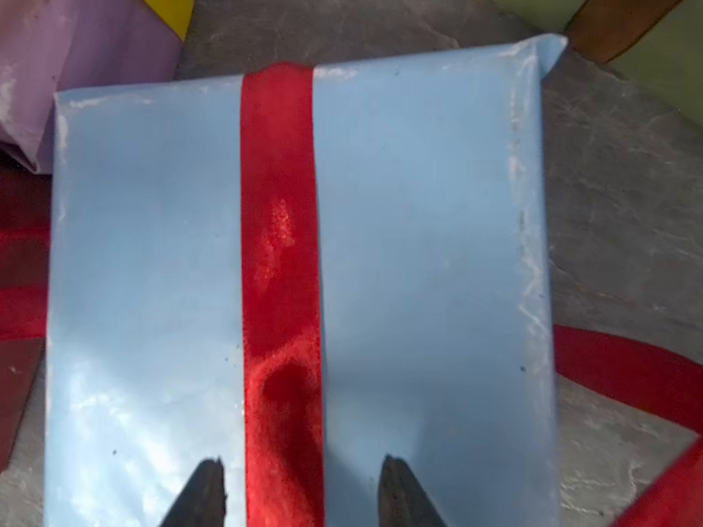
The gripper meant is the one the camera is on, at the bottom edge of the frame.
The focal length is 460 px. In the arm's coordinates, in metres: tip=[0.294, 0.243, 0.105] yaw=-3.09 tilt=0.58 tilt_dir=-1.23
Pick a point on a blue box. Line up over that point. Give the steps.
Blue box: at (149, 294)
Where the gripper would land: (311, 461)
Gap right in the image ≈ -0.044 m
Gap up in the image ≈ 0.036 m
Image right, in the arm's axes = (cos(yaw), sin(yaw)) = (cos(-3.09), sin(-3.09)) = (-0.999, -0.052)
Image up, in the arm's axes = (-sin(yaw), cos(yaw)) = (0.052, -0.999)
Move = gap right * image right + gap up * image up = -0.044 * (-0.999, -0.052) + 0.036 * (0.052, -0.999) = (0.046, -0.034) m
Target = tip + move = (0.294, 0.243) + (0.046, -0.034) = (0.340, 0.209) m
Length of the move = sqrt(0.046^2 + (-0.034)^2) = 0.057 m
Lined up before moving (within 0.02 m)? 0.057 >= 0.02, so no
